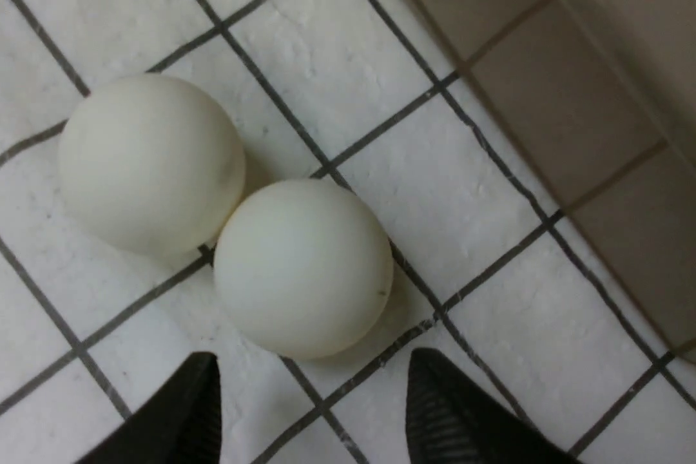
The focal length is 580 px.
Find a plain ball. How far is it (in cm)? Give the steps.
Location: (301, 252)
Endpoints: (224, 227), (382, 309)
Size in pixels = √((382 − 224)² + (309 − 227)²) = 178 px
True size ≈ 3.8 cm
Distance from the camera = focal length × true size / size in pixels = 580 × 3.8 / 178 = 12.4 cm
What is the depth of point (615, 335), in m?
0.159
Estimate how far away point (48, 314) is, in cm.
14.3
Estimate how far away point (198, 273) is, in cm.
14.8
